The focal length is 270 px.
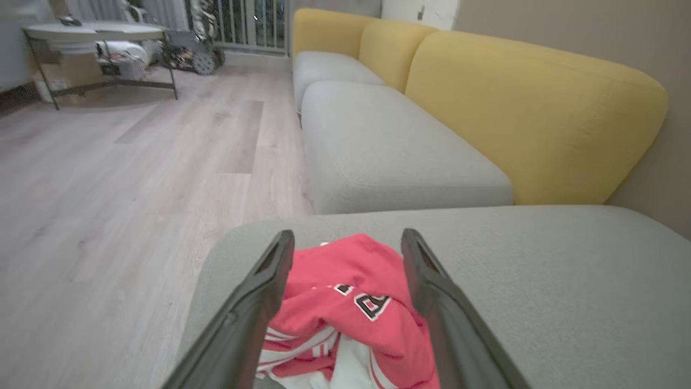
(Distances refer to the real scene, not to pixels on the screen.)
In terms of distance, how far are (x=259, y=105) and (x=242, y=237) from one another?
1853 mm

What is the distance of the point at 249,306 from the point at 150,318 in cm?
80.8

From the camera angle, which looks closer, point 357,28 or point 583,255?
point 583,255

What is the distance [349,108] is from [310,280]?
960mm

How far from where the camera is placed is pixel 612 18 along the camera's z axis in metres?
0.818

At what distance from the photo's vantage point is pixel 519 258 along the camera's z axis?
0.489 metres

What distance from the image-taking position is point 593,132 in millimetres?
668

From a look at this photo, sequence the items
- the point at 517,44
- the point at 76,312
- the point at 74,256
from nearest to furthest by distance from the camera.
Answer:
1. the point at 76,312
2. the point at 74,256
3. the point at 517,44

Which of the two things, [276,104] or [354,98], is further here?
[276,104]

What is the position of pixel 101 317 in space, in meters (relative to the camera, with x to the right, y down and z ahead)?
(-0.614, 0.310, 0.659)

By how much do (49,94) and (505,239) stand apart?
2.619 meters

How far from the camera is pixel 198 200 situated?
1078 millimetres

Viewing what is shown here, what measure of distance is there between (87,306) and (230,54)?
128.26 inches

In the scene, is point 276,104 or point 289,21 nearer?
point 276,104

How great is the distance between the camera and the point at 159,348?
61.9cm

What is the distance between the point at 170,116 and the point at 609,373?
7.120ft

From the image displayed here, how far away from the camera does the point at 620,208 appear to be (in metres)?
0.746

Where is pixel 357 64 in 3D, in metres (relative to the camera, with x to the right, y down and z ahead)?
(0.095, -1.001, 2.071)

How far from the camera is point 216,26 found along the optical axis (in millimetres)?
2790

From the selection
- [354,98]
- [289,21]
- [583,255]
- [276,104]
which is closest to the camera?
[583,255]

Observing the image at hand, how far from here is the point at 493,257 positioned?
48.2 centimetres

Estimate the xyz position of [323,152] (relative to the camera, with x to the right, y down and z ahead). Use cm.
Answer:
(-6.9, -13.4, 87.3)

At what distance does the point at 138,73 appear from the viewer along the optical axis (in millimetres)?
2289
